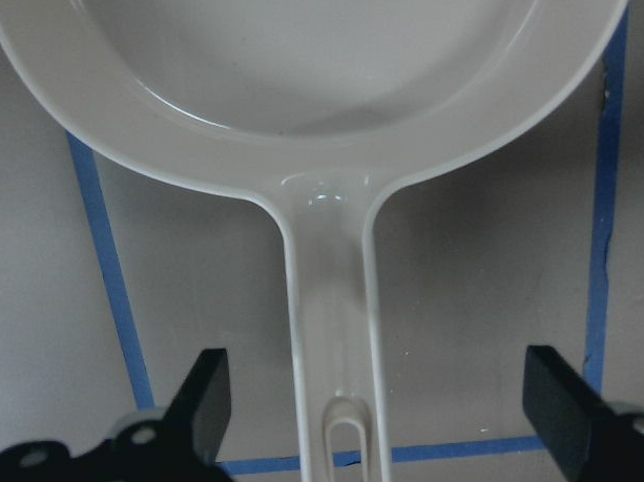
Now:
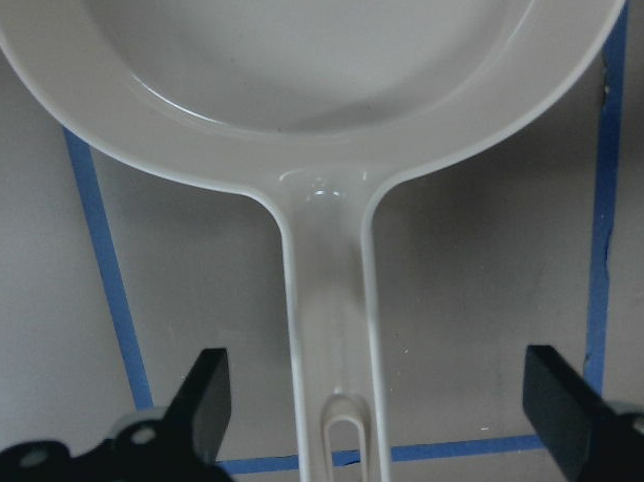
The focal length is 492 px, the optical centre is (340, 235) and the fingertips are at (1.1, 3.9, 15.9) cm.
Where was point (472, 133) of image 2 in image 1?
[474, 141]
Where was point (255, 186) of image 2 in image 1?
[257, 190]
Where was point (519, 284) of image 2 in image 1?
[518, 289]
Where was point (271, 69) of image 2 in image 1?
[274, 74]
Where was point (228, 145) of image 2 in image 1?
[231, 149]
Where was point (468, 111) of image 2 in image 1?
[470, 118]
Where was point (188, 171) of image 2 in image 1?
[190, 176]
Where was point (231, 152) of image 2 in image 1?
[234, 157]
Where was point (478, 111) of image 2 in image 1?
[481, 118]
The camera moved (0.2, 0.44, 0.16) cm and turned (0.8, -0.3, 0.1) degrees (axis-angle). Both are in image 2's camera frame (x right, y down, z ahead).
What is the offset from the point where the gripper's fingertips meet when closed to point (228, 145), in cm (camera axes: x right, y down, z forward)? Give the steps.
In image 1: (231, 149)
Lens distortion: small
Without the rotation = (231, 149) rotated by (-0.8, 0.3, -0.1) degrees = (234, 156)
Shift in y = 156 - 145 = 11 px
Pixels from centre = 156 - 235 = -79 px
Depth = (focal length * move down - pixels from centre * move ahead) / shift = (492 * 0.44 - (-79) * 0.16) / 11 = (216.48 - (-12.64)) / 11 = 229.12 / 11 = 20.8 cm
Right of the camera = (x - centre x) * depth / focal length = (228 - 340) * 20.8 / 492 = -4.7 cm
Down from the camera = (y - centre y) * depth / focal length = (145 - 235) * 20.8 / 492 = -3.8 cm
Offset = (right, down, depth) - fingertips = (-4.7, -3.8, 20.8) - (1.1, 3.9, 15.9) = (-5.8, -7.7, 4.9) cm
Would the fingertips close on that exact spot? no
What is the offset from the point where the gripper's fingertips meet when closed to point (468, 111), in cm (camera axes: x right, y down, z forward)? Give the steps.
In image 1: (470, 118)
Lens distortion: small, but there's too little parallax to triangulate reliably
Depth ≈ 19.9 cm
Right of the camera = (x - centre x) * depth / focal length = (468 - 340) * 19.9 / 492 = 5.2 cm
Down from the camera = (y - centre y) * depth / focal length = (111 - 235) * 19.9 / 492 = -5.0 cm
Offset = (right, down, depth) - fingertips = (5.2, -5.0, 19.9) - (1.1, 3.9, 15.9) = (4.1, -8.9, 4.0) cm
Would the fingertips close on that exact spot? no
